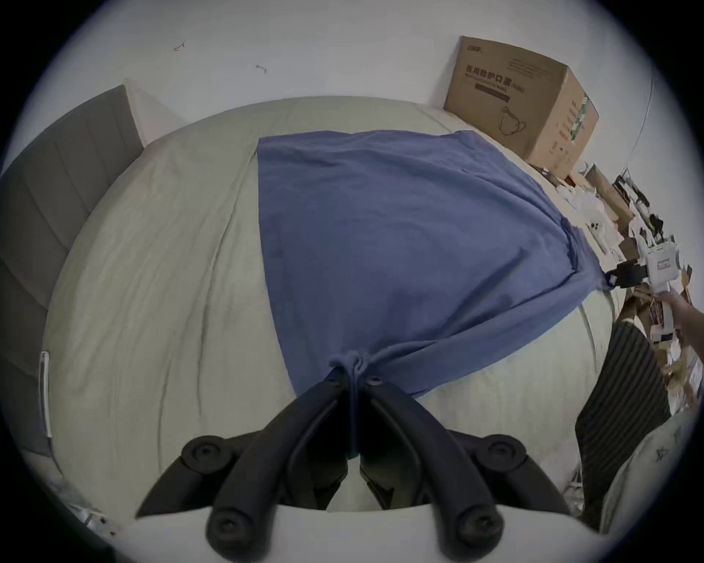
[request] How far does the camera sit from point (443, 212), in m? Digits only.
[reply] 0.224
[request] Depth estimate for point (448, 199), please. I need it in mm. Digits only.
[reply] 240
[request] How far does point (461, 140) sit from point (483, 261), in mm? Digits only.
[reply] 377
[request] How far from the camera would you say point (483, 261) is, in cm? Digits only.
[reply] 18.9
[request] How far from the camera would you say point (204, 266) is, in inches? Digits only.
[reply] 6.6
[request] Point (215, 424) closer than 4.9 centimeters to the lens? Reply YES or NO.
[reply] NO
